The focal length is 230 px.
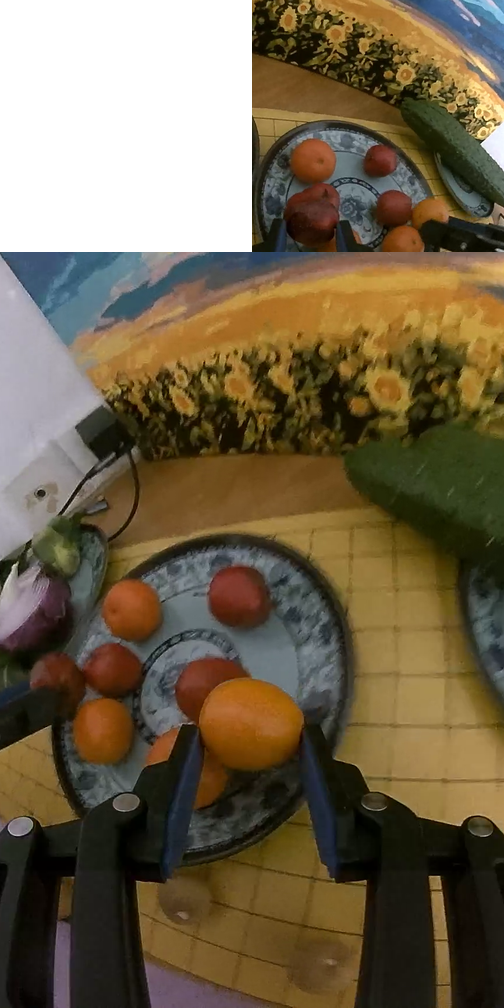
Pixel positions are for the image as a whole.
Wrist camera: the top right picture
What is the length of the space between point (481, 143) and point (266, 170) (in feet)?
1.32

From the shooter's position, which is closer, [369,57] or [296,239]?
[296,239]

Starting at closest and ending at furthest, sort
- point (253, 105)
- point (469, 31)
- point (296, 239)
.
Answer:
point (296, 239) → point (253, 105) → point (469, 31)

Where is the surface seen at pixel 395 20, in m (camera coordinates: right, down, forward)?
(0.031, -0.134, 0.268)

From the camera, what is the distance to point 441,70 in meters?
0.32

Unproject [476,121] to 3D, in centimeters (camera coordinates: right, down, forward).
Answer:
(18.1, -1.5, 38.4)

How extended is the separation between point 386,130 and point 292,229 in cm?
20.0

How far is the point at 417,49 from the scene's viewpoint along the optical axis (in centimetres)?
29.6

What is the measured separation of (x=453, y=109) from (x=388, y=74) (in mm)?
128

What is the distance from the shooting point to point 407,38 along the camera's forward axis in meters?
0.28

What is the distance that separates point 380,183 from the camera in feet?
0.71

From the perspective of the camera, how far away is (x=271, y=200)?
5.42 inches

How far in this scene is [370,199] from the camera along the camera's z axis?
197mm

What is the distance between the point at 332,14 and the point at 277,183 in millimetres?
213

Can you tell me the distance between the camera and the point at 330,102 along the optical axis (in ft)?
0.90

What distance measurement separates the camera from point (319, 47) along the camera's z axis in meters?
0.28

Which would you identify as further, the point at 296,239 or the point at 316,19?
the point at 316,19
